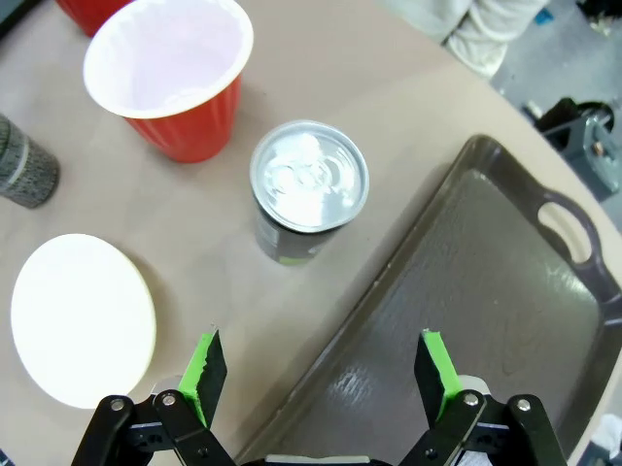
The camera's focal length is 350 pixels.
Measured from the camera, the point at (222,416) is 0.23 meters away.
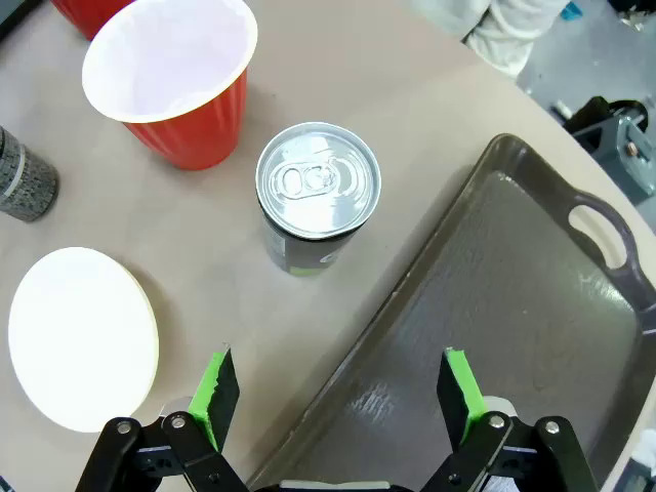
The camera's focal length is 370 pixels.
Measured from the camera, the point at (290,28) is 0.29 meters away.
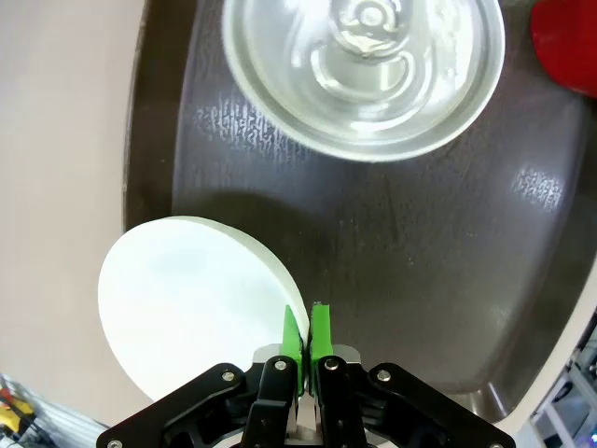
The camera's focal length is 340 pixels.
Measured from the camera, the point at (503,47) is 0.14 meters away.
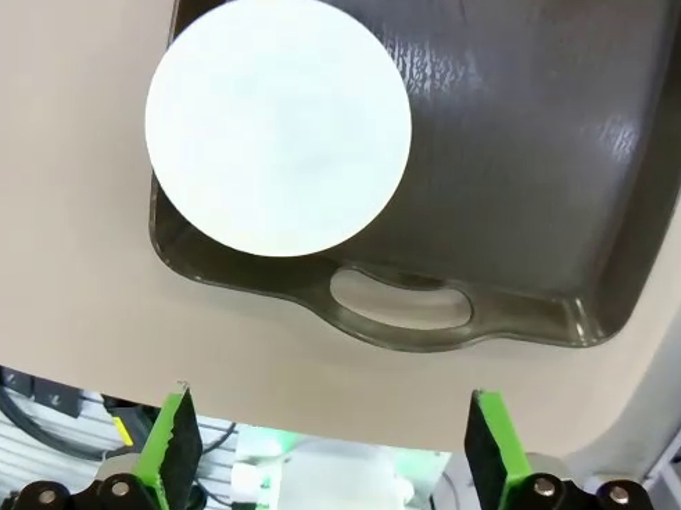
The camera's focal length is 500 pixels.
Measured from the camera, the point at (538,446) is 0.36 meters away.
